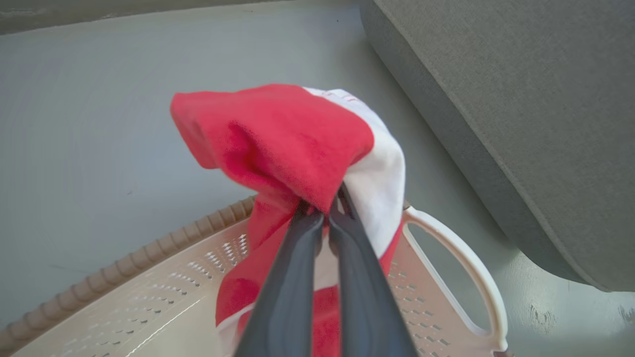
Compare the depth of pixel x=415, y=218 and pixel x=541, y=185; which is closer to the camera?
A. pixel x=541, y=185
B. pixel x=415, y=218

B.

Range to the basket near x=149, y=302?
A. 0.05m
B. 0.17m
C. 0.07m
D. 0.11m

B.

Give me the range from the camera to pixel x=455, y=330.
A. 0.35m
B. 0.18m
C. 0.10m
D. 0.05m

B.

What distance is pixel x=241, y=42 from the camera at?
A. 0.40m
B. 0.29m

A.

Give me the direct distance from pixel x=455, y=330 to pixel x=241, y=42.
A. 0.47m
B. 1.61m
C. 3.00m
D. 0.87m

A.

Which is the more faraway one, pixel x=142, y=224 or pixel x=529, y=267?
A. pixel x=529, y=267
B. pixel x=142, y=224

A.

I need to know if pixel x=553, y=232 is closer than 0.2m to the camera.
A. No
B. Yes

A.

